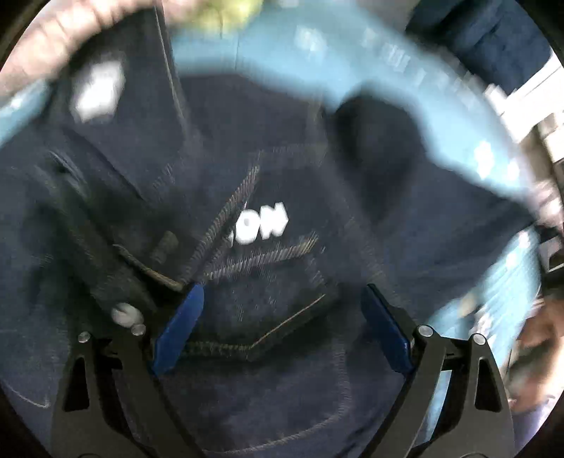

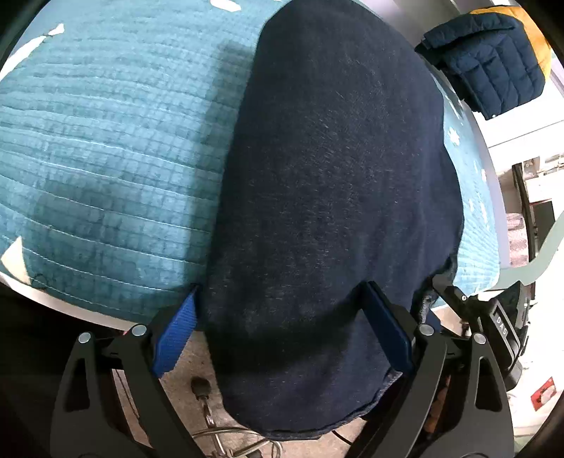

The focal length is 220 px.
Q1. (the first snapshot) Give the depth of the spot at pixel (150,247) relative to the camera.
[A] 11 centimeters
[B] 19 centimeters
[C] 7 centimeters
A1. [A] 11 centimeters

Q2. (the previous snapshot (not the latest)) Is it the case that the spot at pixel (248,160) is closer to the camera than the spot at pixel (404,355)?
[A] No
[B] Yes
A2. [A] No

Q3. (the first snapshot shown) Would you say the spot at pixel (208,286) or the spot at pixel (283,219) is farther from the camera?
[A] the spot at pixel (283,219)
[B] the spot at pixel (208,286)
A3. [A] the spot at pixel (283,219)

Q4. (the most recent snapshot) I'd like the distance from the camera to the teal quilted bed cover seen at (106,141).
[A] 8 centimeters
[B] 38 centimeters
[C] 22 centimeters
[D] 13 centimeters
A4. [A] 8 centimeters

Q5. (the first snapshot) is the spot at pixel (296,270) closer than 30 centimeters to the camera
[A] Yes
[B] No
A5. [A] Yes

